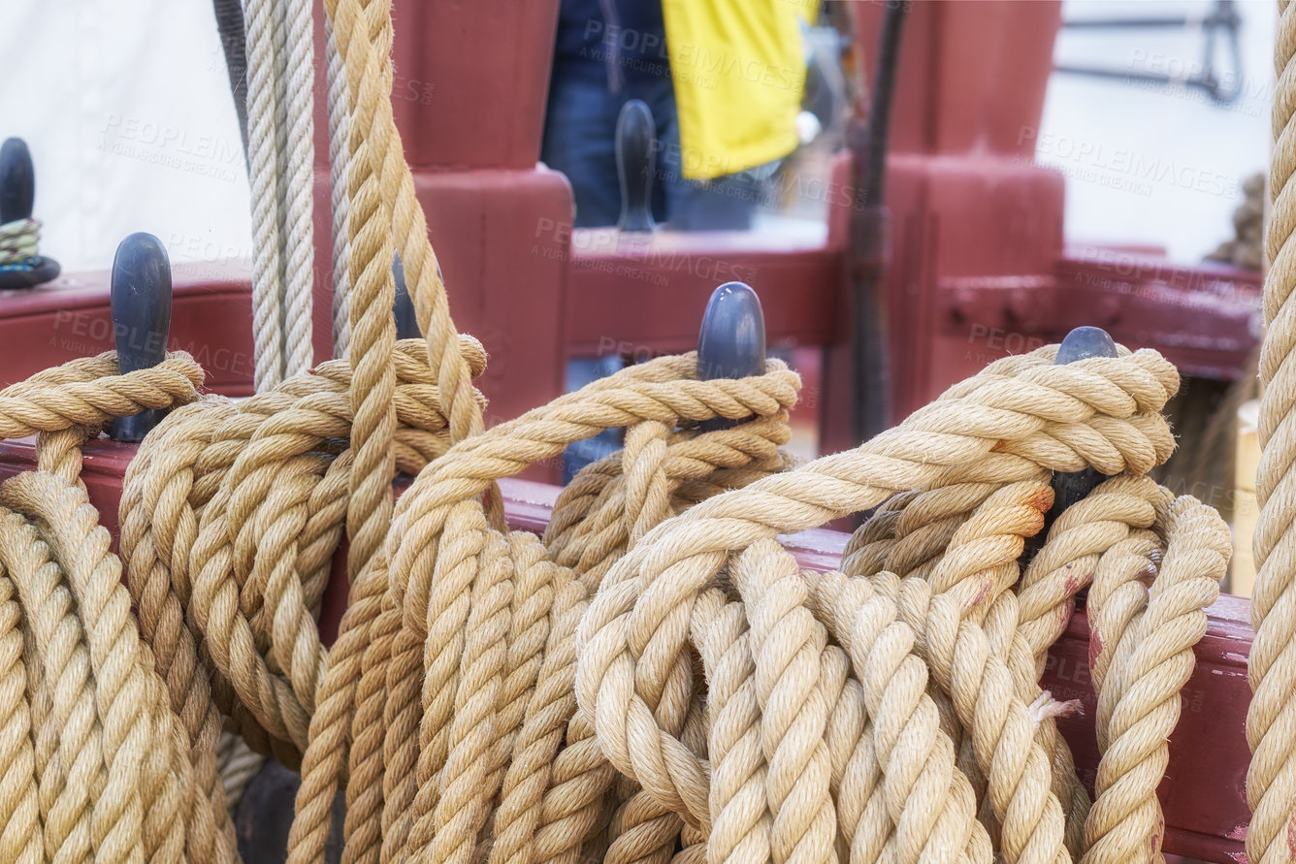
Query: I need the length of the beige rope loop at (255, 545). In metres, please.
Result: About 0.33 m
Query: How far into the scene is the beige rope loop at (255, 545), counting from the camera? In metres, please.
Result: About 1.53 m
